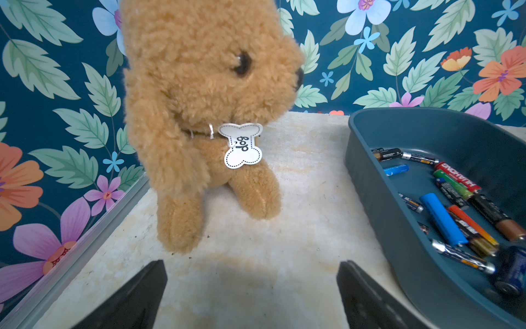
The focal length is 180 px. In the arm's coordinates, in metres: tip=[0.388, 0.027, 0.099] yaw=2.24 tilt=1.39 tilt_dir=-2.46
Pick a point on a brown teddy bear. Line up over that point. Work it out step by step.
Brown teddy bear: at (199, 85)
Spot straight below the gripper: (261, 324)
Offset right in the image ≈ -0.038 m
Offset up in the image ≈ 0.086 m
Image right, in the arm's axes = (cos(yaw), sin(yaw)) = (cos(2.24), sin(2.24)) = (-0.620, 0.784)
Image up, in the arm's axes = (-sin(yaw), cos(yaw)) = (-0.784, -0.620)
Move = offset right × image right + offset up × image up = -0.038 × (-0.620, 0.784) + 0.086 × (-0.784, -0.620) = (-0.044, -0.083) m
Goal = tip + move = (0.388, 0.027) + (-0.044, -0.083) = (0.344, -0.056) m
Length of the move = √((-0.044)² + (-0.083)²) = 0.094 m
Already lined up (within 0.02 m)? 0.094 ≥ 0.02, so no
